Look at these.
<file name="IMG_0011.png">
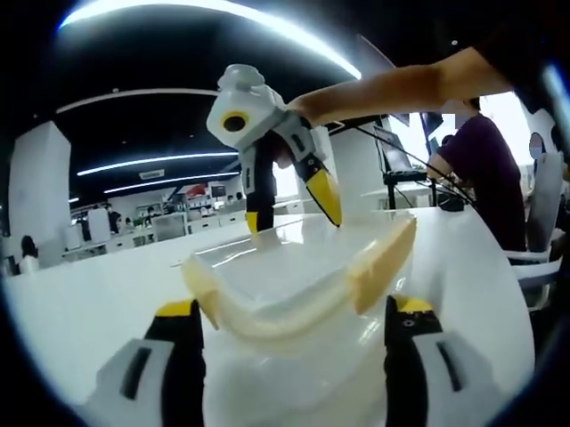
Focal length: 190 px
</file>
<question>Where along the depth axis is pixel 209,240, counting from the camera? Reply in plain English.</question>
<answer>Roughly 65.1 cm.</answer>
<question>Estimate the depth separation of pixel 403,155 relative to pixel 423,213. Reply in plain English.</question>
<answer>That's about 38.2 cm.</answer>
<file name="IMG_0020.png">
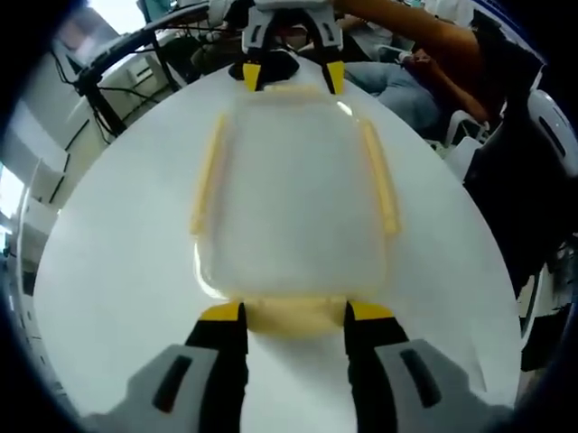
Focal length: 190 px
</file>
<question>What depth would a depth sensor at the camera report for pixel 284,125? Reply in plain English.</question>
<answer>I'd estimate 17.6 cm.</answer>
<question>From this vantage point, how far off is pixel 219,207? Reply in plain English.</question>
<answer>Pixel 219,207 sits about 14.8 cm away.</answer>
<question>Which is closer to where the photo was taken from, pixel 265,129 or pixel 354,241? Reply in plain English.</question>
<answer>Looks like pixel 354,241.</answer>
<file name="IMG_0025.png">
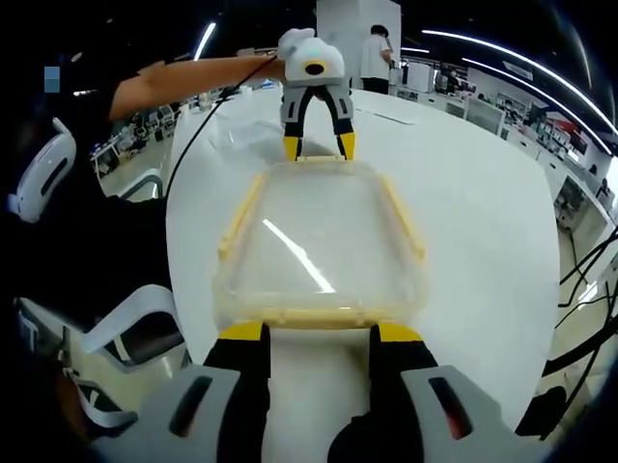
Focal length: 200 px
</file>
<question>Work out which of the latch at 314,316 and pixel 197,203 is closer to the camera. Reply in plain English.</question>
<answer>the latch at 314,316</answer>
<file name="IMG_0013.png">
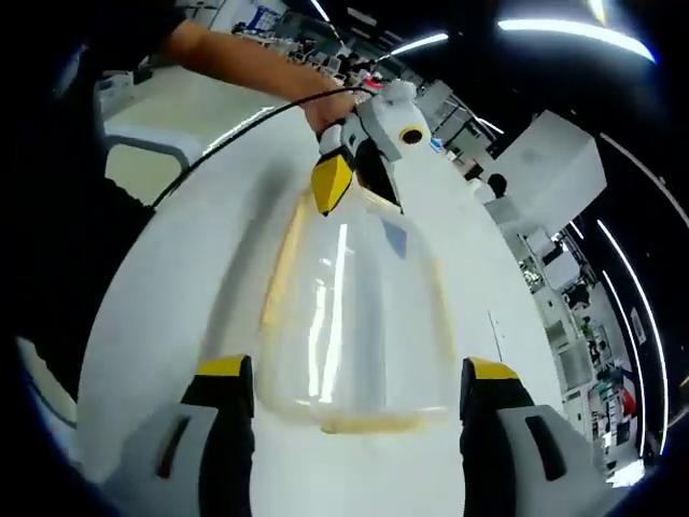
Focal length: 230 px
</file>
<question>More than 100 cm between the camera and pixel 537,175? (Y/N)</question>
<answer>Y</answer>
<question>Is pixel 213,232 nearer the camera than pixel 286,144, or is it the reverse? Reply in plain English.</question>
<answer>Pixel 213,232, I think.</answer>
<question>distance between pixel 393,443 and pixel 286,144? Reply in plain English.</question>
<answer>My estimate is 44.8 cm.</answer>
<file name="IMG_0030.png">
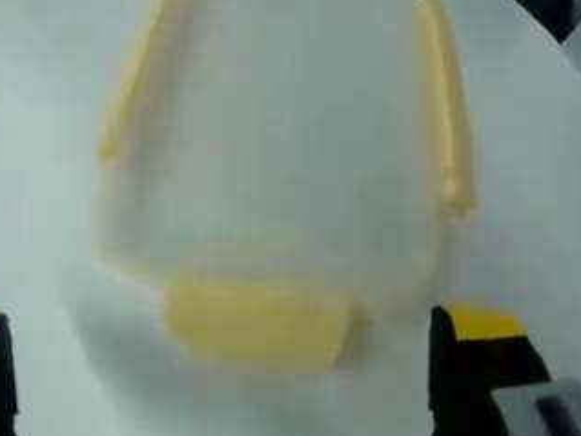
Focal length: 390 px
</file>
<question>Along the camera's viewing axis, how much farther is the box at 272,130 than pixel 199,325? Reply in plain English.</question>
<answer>Estimated 3.4 cm.</answer>
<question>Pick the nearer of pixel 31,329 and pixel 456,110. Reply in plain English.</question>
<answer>Going with pixel 31,329.</answer>
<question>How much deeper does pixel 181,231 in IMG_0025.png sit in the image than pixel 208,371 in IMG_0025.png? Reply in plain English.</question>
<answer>Around 13.9 cm, I think.</answer>
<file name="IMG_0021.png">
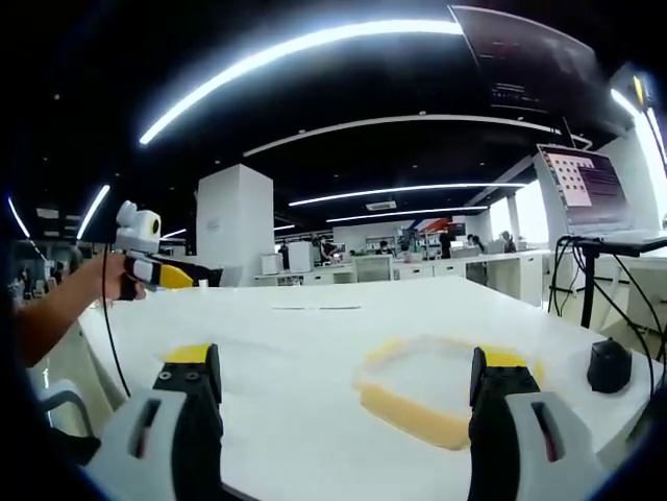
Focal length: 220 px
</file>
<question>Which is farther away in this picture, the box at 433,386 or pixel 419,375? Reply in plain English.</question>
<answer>I'd go with pixel 419,375.</answer>
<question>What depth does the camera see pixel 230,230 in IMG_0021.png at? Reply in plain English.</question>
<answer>I'd estimate 312.2 cm.</answer>
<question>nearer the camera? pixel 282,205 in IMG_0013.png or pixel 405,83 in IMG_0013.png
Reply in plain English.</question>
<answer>I'd say pixel 405,83 in IMG_0013.png.</answer>
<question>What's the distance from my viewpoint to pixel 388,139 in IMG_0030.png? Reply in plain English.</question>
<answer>Its depth is about 16.5 cm.</answer>
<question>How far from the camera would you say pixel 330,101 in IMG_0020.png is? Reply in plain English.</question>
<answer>That's 19.1 cm.</answer>
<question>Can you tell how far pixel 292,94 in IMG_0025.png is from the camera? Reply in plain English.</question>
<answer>Around 23.7 cm.</answer>
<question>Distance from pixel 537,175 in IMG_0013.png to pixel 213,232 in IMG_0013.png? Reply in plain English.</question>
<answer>Close to 326.1 cm.</answer>
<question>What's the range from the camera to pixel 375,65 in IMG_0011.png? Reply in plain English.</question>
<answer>It's roughly 199.4 cm from the lens.</answer>
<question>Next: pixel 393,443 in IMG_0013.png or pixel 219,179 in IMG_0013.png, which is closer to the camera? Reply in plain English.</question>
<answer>Going with pixel 393,443 in IMG_0013.png.</answer>
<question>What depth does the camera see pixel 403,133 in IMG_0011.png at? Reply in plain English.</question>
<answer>Pixel 403,133 in IMG_0011.png sits about 365.2 cm away.</answer>
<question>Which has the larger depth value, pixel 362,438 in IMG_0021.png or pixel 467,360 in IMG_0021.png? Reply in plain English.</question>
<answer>Pixel 467,360 in IMG_0021.png, by depth.</answer>
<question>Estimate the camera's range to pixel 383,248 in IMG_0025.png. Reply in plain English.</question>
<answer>Its depth is about 16.9 cm.</answer>
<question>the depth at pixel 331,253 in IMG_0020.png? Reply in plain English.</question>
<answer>It's roughly 13.3 cm from the lens.</answer>
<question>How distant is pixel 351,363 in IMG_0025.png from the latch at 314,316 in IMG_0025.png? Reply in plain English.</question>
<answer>I get 4.2 cm.</answer>
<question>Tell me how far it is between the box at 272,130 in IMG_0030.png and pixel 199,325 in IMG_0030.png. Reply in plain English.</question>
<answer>I get 8.7 cm.</answer>
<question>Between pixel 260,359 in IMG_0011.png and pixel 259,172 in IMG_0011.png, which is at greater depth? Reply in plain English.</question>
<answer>Pixel 259,172 in IMG_0011.png is the farther one.</answer>
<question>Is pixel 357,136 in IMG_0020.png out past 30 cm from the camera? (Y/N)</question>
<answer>N</answer>
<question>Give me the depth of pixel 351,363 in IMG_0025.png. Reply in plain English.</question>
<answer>Pixel 351,363 in IMG_0025.png sits about 10.6 cm away.</answer>
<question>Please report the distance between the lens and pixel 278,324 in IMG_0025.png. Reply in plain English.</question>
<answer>Its depth is about 10.4 cm.</answer>
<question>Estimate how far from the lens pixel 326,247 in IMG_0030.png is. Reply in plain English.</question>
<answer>Looks like 15.2 cm.</answer>
